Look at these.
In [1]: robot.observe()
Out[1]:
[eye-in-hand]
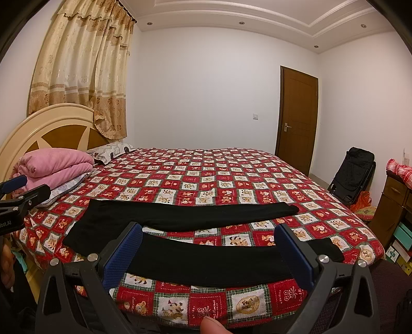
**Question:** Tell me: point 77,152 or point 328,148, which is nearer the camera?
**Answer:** Point 77,152

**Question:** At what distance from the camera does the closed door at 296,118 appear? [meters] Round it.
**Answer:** 2.5 m

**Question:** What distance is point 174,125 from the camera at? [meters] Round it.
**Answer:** 2.5 m

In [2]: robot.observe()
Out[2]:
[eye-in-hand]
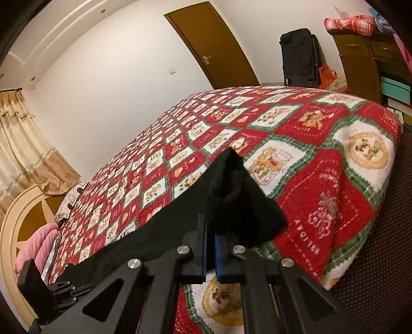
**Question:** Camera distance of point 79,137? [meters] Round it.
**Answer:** 1.8 m

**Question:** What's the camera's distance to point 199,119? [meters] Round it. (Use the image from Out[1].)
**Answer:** 2.5 m

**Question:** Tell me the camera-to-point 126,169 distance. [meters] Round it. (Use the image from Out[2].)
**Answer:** 0.8 m

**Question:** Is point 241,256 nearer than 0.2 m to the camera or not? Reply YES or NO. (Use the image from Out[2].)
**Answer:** YES

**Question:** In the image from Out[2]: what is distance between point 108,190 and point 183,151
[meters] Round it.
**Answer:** 0.5 m

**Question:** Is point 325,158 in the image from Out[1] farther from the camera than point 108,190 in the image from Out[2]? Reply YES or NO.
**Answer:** YES

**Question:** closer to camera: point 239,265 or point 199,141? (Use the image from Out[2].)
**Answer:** Point 239,265

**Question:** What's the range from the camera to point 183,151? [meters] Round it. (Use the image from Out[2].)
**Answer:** 0.5 m

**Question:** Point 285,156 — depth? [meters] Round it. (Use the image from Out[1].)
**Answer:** 2.7 m

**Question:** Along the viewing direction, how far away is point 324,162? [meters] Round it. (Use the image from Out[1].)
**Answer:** 2.4 m

